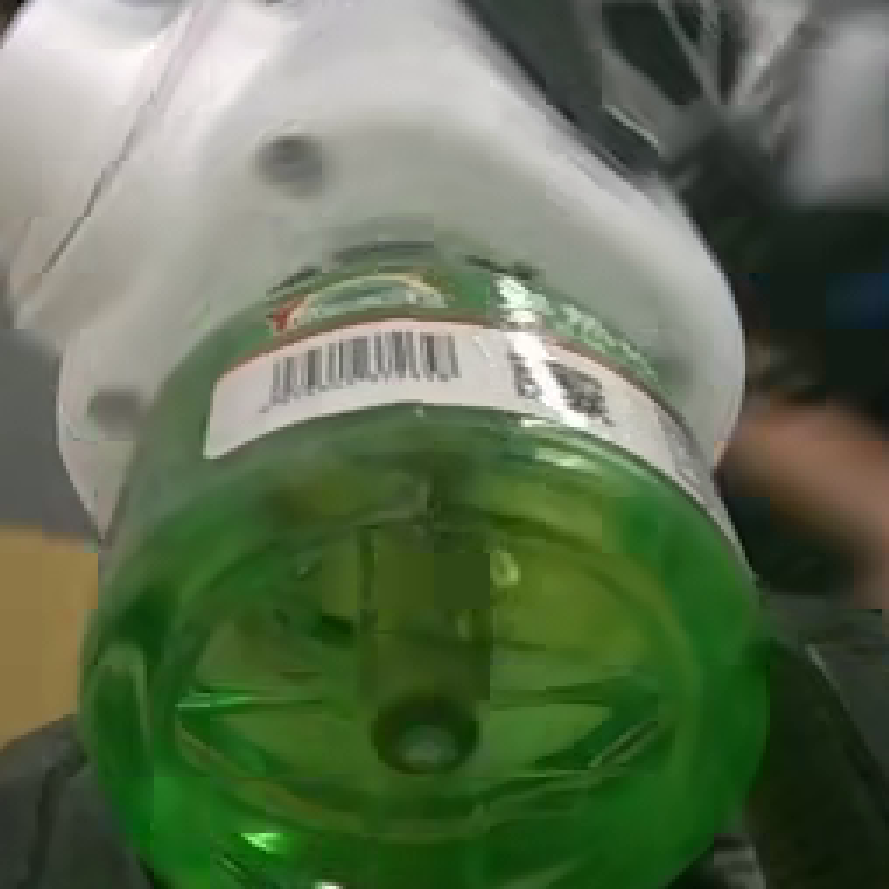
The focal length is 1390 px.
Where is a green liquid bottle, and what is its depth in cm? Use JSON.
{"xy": [428, 677], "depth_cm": 8.6}
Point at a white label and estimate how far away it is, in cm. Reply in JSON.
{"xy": [404, 362], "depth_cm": 8.7}
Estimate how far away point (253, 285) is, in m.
0.116
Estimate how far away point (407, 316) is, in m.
0.093
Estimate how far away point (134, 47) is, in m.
0.119
